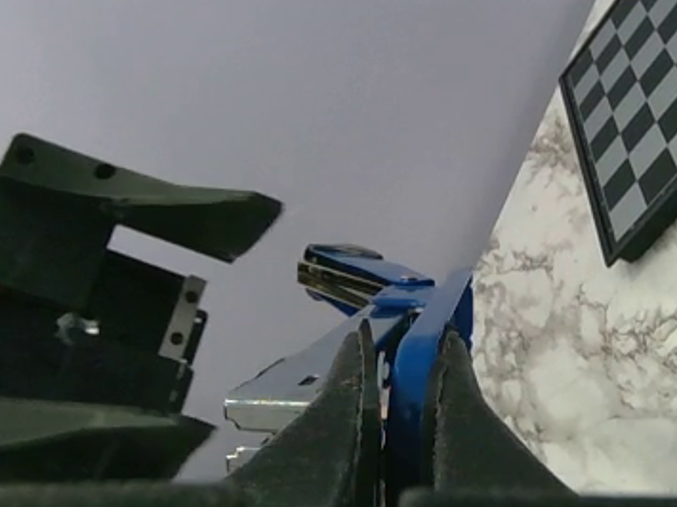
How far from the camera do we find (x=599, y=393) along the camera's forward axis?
0.518 meters

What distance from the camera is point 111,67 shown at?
0.797 meters

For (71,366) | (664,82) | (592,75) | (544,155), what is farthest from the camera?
(544,155)

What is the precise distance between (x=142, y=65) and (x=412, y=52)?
28.8 centimetres

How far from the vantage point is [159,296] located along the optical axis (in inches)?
13.84

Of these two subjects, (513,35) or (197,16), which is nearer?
(197,16)

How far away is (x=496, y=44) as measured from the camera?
2.798 ft

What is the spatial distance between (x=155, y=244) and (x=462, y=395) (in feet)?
2.460

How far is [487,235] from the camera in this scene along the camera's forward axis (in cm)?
87.9

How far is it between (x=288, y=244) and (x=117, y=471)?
0.570 meters

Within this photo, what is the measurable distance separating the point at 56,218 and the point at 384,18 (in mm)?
582

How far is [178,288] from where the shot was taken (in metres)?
0.355

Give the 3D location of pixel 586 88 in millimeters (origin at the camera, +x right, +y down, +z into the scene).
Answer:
(240, -160, 701)

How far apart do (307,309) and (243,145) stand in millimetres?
194

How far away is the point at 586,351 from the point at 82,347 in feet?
1.235

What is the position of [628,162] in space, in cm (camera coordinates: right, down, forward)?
(22.8, -7.2, 56.5)

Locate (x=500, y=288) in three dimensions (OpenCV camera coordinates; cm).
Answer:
(16.7, 3.6, 76.0)

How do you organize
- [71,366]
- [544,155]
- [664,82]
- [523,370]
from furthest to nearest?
1. [544,155]
2. [523,370]
3. [664,82]
4. [71,366]

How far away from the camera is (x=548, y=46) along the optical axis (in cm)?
86.2

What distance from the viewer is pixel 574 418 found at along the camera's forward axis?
53.4 cm

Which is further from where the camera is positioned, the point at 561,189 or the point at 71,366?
the point at 561,189

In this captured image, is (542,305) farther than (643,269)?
Yes

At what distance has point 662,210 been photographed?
502 millimetres
